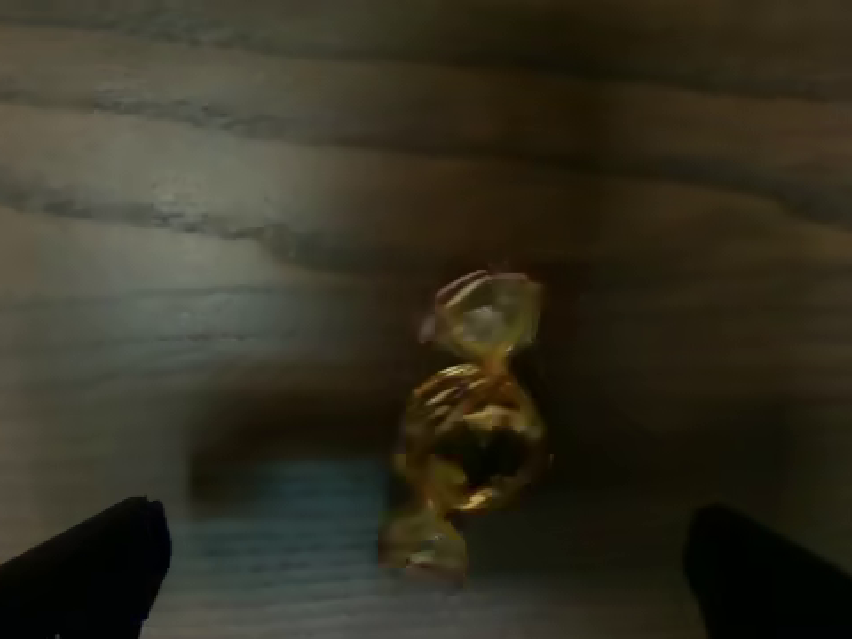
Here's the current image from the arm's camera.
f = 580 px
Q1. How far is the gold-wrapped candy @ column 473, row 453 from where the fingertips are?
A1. 1.1 cm

